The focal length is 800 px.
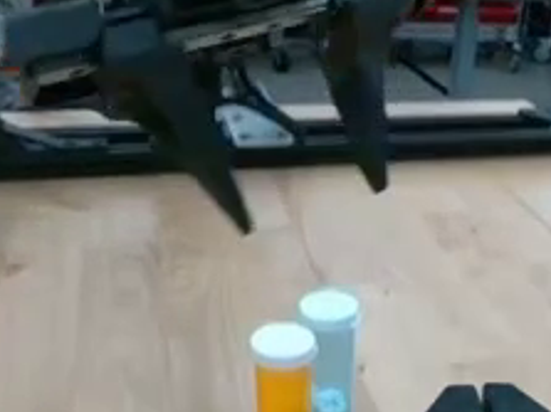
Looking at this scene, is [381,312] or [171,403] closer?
[171,403]

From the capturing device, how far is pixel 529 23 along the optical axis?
4.701 meters

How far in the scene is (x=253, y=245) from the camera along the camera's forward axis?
21.49 inches

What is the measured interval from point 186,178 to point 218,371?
274mm

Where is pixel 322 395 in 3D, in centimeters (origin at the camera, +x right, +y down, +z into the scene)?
(2.2, 8.6, 35.7)

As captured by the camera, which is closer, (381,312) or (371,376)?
(371,376)

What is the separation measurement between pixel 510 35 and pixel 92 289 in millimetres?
4627

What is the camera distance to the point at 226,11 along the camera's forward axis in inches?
12.79

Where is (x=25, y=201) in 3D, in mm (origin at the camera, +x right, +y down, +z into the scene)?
(-178, -2, 620)

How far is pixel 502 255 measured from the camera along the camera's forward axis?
527 millimetres

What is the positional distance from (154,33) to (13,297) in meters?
0.232

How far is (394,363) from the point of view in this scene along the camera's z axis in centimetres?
40.9

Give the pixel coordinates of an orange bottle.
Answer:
(282, 403)

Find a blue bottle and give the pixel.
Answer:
[329, 363]

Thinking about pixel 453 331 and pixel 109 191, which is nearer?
pixel 453 331

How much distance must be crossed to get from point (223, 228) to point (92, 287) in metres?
0.112

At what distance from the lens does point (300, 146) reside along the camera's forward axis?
0.683 m

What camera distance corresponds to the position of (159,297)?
481 millimetres

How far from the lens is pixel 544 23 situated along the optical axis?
4693 mm
